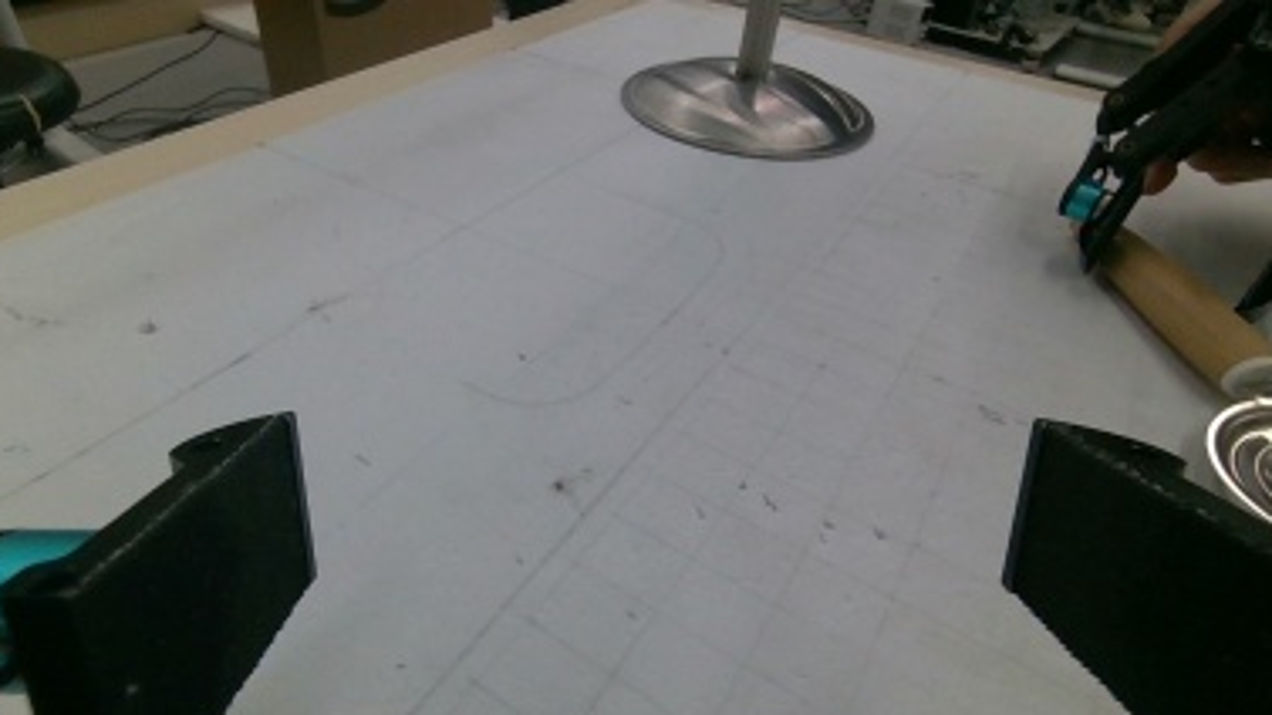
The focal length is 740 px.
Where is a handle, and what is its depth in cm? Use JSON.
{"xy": [1185, 311], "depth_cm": 27.1}
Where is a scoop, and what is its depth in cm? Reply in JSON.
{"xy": [1253, 436], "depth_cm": 22.4}
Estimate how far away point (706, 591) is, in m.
0.183
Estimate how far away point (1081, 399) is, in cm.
25.0
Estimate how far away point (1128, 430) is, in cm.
24.0
